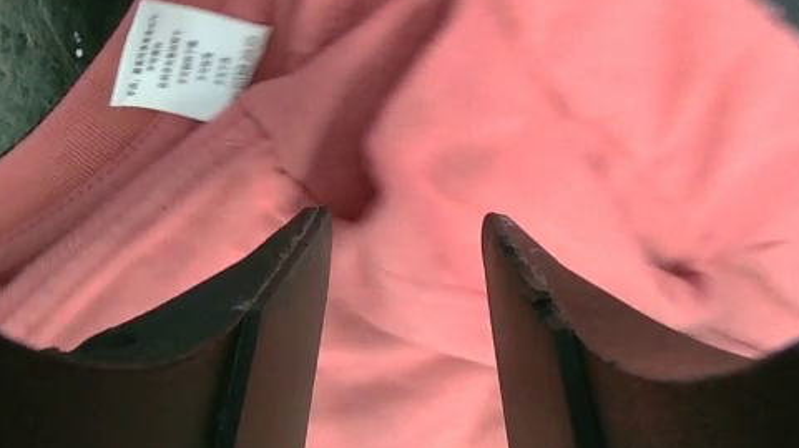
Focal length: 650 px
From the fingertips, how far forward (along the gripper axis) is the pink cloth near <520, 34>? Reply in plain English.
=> Depth-wise, along the approach, the pink cloth near <520, 34> lies in front of the fingers by 61 millimetres.
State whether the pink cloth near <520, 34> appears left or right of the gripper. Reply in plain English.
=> Relative to my fingers, the pink cloth near <520, 34> is on my right.
